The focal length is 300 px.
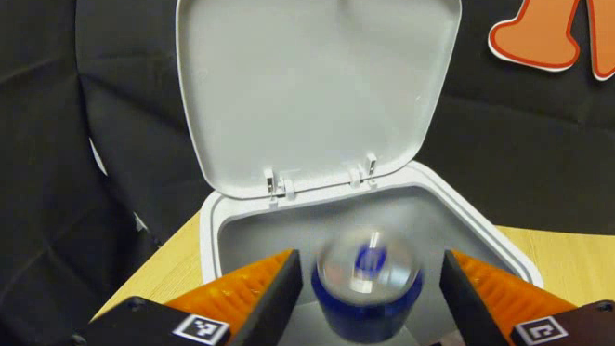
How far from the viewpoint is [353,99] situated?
232mm

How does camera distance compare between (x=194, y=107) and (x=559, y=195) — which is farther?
(x=559, y=195)

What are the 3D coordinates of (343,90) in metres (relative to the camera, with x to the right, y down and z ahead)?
(0.027, -0.073, 0.223)

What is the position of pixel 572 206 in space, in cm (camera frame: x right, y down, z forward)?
(49.2, 9.8, 39.8)

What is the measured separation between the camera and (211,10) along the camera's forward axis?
15.3cm

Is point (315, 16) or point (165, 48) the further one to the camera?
point (165, 48)

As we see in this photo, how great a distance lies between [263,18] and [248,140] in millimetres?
105

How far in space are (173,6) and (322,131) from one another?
0.41m

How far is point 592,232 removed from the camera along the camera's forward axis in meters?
0.42

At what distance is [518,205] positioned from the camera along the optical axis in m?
0.45

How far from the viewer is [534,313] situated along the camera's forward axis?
7.0 centimetres

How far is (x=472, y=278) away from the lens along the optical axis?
0.357 ft

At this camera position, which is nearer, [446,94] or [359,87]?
[359,87]

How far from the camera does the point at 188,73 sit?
17.6 cm

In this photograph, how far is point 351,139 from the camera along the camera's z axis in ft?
0.85

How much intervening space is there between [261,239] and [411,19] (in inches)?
10.10

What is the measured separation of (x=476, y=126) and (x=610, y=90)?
0.22 m

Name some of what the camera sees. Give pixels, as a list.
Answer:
- bin (370, 235)
- blurred can (368, 290)
